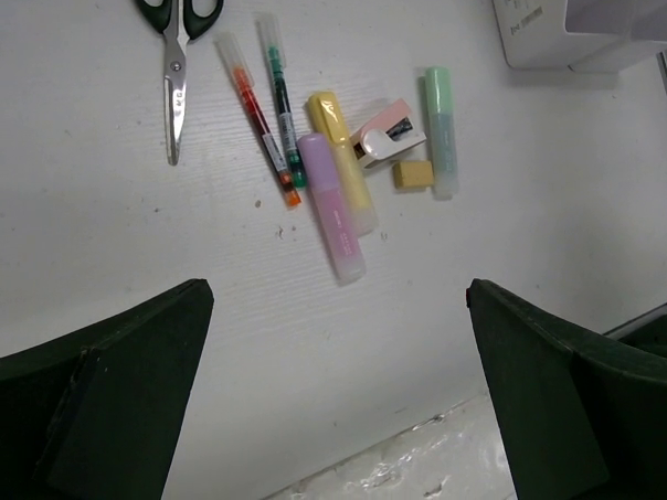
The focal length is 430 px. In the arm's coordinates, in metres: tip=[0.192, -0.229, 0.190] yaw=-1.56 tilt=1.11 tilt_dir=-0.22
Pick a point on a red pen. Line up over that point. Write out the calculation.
Red pen: at (226, 42)
Where the gripper would land: (246, 302)
Gap right in the picture ~ -0.024 m
Gap up in the picture ~ 0.196 m
Picture right, in the arm's axes = (cos(yaw), sin(yaw)) = (cos(-1.56), sin(-1.56)) = (0.011, -1.000)
Picture up, in the arm's axes = (-sin(yaw), cos(yaw)) = (1.000, 0.011)
Move = gap right * picture right + gap up * picture up = -0.024 * (0.011, -1.000) + 0.196 * (1.000, 0.011) = (0.196, 0.026) m
Goal = tip + move = (0.192, -0.229) + (0.196, 0.026) = (0.388, -0.203) m
Distance to move = sqrt(0.196**2 + 0.026**2) = 0.198 m
Lined up before the move (within 0.02 m)? 0.198 >= 0.02, so no
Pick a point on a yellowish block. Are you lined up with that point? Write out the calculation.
Yellowish block: at (411, 174)
Where the gripper would land: (246, 302)
Gap right in the picture ~ 0.132 m
Gap up in the picture ~ 0.109 m
Picture right, in the arm's axes = (cos(yaw), sin(yaw)) = (cos(-1.56), sin(-1.56)) = (0.011, -1.000)
Picture up, in the arm's axes = (-sin(yaw), cos(yaw)) = (1.000, 0.011)
Move = gap right * picture right + gap up * picture up = 0.132 * (0.011, -1.000) + 0.109 * (1.000, 0.011) = (0.110, -0.131) m
Goal = tip + move = (0.192, -0.229) + (0.110, -0.131) = (0.302, -0.360) m
Distance to move = sqrt(0.110**2 + (-0.131)**2) = 0.171 m
Lined up (within 0.02 m)? 0.171 >= 0.02, so no
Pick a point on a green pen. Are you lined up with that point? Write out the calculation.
Green pen: at (268, 28)
Where the gripper would land: (246, 302)
Gap right in the picture ~ 0.007 m
Gap up in the picture ~ 0.218 m
Picture right, in the arm's axes = (cos(yaw), sin(yaw)) = (cos(-1.56), sin(-1.56)) = (0.011, -1.000)
Picture up, in the arm's axes = (-sin(yaw), cos(yaw)) = (1.000, 0.011)
Move = gap right * picture right + gap up * picture up = 0.007 * (0.011, -1.000) + 0.218 * (1.000, 0.011) = (0.218, -0.005) m
Goal = tip + move = (0.192, -0.229) + (0.218, -0.005) = (0.410, -0.234) m
Distance to move = sqrt(0.218**2 + (-0.005)**2) = 0.218 m
Lined up (within 0.02 m)? 0.218 >= 0.02, so no
